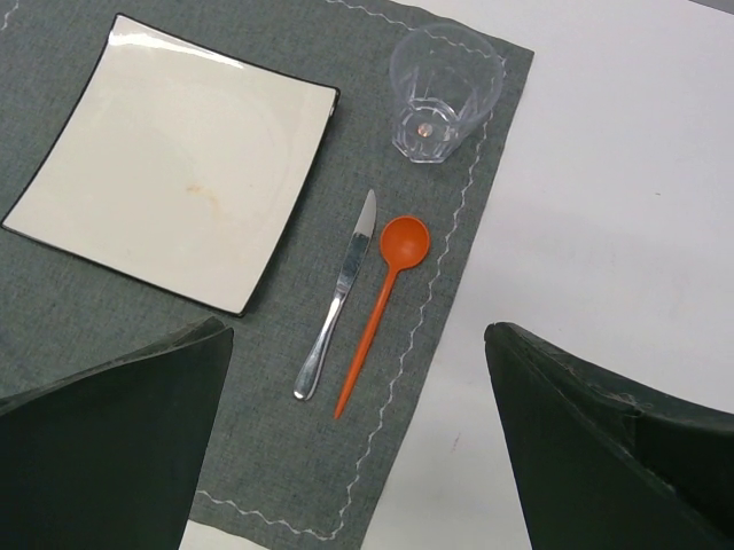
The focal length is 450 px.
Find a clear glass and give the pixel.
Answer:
[444,86]

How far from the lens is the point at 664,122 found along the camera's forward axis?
1.387 feet

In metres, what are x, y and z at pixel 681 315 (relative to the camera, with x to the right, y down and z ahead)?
(0.277, 0.038, 0.388)

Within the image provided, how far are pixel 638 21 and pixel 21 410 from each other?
56.5 centimetres

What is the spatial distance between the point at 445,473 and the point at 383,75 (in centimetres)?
35.3

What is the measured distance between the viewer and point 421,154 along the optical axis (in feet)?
1.280

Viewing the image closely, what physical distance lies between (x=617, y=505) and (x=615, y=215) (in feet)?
1.272

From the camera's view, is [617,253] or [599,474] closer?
[599,474]

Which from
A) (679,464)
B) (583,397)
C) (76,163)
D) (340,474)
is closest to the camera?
(679,464)

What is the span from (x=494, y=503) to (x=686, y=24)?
1.608 ft

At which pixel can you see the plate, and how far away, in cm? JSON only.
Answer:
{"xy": [171, 162], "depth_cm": 38.5}

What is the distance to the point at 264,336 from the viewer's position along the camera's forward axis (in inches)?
14.53

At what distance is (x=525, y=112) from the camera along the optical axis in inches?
16.46

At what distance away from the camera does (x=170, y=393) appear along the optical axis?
0.340 ft

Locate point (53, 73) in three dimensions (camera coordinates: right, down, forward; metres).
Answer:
(-0.282, -0.179, 0.404)

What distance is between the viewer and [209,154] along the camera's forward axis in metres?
0.387

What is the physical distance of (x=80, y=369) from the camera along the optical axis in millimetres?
357

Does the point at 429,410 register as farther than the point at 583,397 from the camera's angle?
Yes

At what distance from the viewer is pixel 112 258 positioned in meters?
0.361
